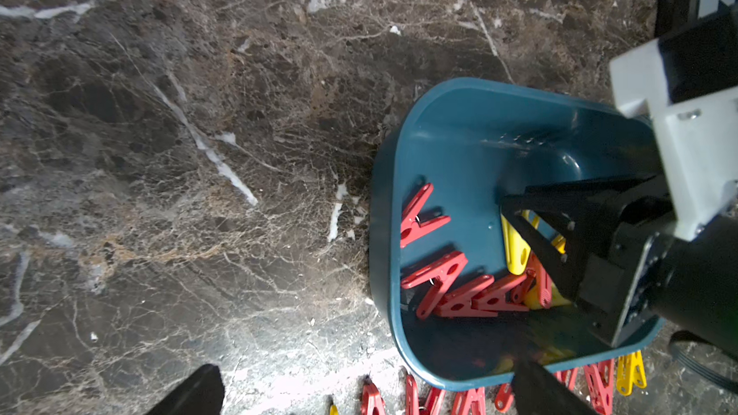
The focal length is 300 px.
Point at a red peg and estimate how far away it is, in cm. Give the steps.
Position in the image: (465, 405)
Opposite edges: (451, 413), (485, 411)
Apparent size = sqrt((485 - 451)^2 + (413 - 411)^2) = 34 px
Real size: about 2.9 cm
Distance from the camera = focal length * real size / apparent size = 300 * 2.9 / 34 = 25.6 cm
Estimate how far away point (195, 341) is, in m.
0.18
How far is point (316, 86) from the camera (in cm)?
20.5
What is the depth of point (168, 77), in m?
0.18
